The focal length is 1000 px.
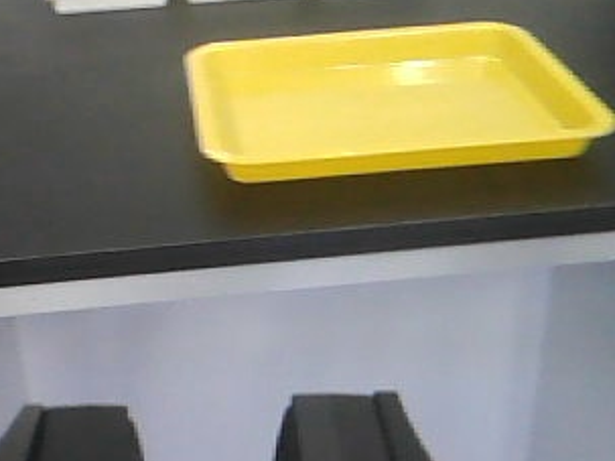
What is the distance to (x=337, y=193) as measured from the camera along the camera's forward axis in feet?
2.549

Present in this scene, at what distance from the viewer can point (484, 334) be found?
1.282 m

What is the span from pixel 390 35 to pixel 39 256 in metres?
0.439

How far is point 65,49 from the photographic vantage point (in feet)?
3.425

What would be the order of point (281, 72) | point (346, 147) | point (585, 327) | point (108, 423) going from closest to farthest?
1. point (108, 423)
2. point (346, 147)
3. point (281, 72)
4. point (585, 327)

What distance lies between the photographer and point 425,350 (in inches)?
50.15

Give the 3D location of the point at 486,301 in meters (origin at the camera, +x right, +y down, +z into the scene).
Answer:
(0.217, 0.087, 1.257)

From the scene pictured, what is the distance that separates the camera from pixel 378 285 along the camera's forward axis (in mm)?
1217

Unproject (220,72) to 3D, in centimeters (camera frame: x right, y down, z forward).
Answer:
(-8.3, -15.2, 95.7)

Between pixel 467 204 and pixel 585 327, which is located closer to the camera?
pixel 467 204

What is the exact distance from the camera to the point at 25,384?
1.166 m

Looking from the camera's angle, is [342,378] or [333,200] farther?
[342,378]

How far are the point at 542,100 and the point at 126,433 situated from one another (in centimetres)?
83.9

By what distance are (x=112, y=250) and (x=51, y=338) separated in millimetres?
500

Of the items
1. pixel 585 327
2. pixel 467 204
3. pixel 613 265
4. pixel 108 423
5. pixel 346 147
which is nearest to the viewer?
pixel 108 423

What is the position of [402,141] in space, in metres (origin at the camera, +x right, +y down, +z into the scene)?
(0.080, -0.075, 0.856)

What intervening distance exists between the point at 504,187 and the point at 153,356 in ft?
1.872

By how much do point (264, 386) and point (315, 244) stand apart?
56.0cm

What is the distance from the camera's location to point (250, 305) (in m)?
1.199

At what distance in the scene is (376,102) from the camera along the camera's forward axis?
923 mm

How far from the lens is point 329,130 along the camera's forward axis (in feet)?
2.871

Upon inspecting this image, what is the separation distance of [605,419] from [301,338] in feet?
1.154

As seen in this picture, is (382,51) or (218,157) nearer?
(218,157)
